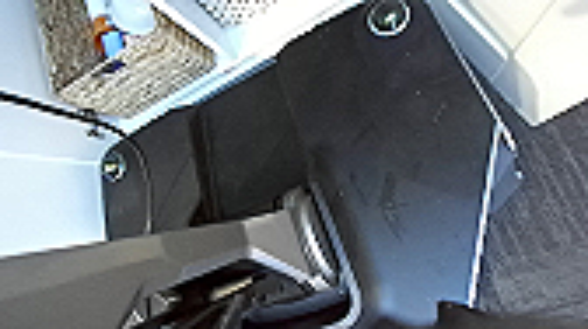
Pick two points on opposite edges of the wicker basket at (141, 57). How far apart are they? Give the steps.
Physical size ≈ 37.9 cm
Edges: (47, 57), (211, 57)
Size in pixels = 211 - 47 = 164 px
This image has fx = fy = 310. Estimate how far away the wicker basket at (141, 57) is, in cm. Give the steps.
Distance = focal length * physical size / size in pixels = 310 * 37.9 / 164 = 71.6 cm
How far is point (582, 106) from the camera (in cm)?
55.6
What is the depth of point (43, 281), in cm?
11.8
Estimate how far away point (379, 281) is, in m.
0.370
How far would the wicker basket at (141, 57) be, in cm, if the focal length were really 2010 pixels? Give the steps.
Distance = focal length * physical size / size in pixels = 2010 * 37.9 / 164 = 464.5 cm
